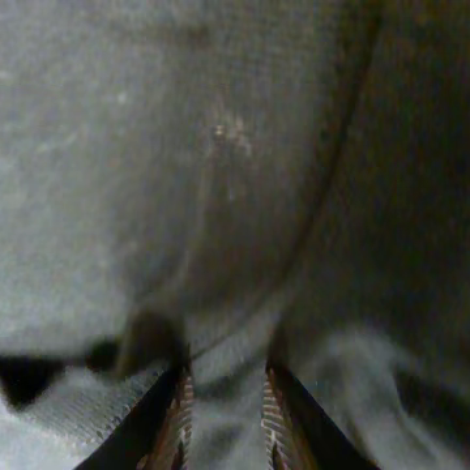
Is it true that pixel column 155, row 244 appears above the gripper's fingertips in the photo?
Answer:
Yes.
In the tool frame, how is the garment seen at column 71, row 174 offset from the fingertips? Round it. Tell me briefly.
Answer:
You'd move 3cm left, 4cm up and 2cm forward.
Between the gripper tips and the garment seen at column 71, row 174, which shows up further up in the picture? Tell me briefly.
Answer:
The garment seen at column 71, row 174 is further up in the picture.
